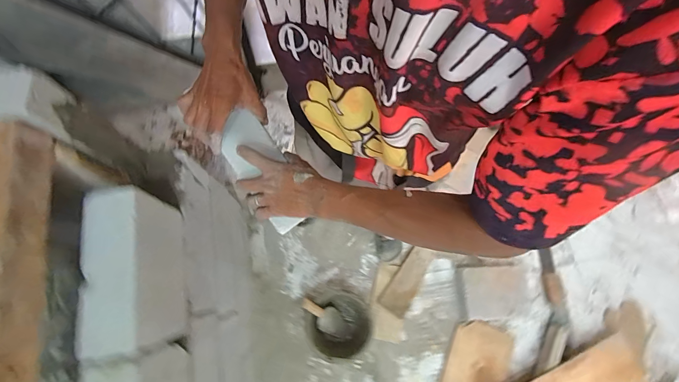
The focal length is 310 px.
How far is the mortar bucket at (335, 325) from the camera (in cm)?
113.9
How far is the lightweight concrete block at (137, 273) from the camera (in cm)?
55.4
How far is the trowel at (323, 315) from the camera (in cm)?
113.0
